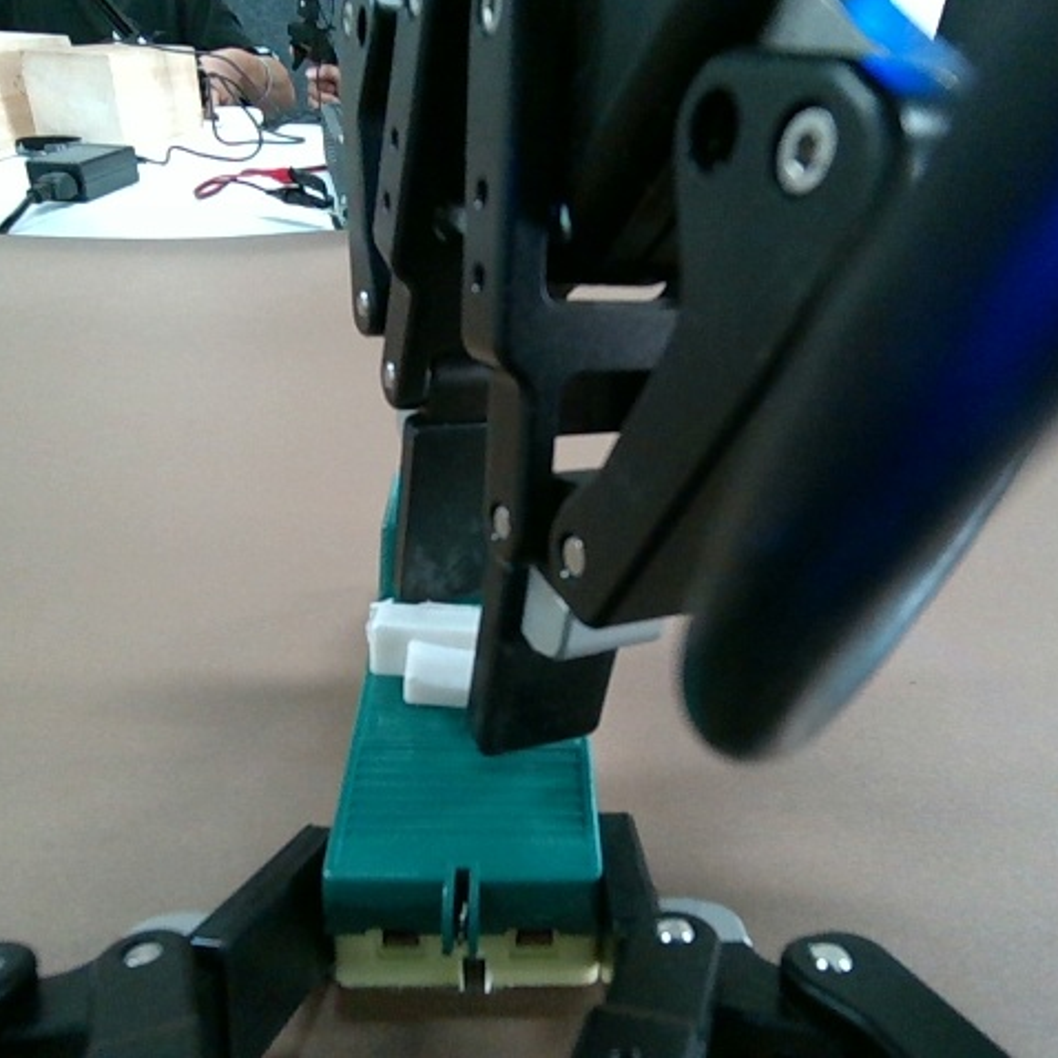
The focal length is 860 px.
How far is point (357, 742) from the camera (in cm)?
14.5
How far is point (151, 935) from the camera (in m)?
0.108
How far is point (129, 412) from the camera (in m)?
0.329
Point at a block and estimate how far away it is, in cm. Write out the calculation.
Position in the image: (100, 94)
Endpoints: (29, 96), (200, 96)
Apparent size = 200 - 29 = 171 px
Real size: about 18.6 cm
Distance = focal length * real size / apparent size = 860 * 18.6 / 171 = 93.5 cm
